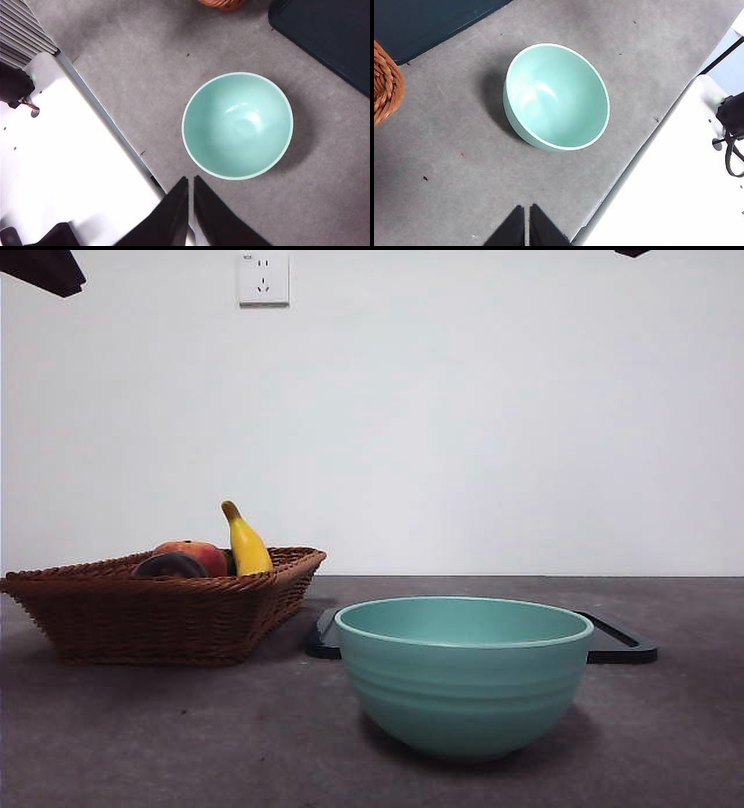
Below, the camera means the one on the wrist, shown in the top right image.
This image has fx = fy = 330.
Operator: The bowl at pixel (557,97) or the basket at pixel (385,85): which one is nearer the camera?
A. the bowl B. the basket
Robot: B
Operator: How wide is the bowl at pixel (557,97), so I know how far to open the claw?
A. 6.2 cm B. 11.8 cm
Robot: B
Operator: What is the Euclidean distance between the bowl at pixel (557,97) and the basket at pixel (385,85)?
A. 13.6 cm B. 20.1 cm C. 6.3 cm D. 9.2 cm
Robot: B
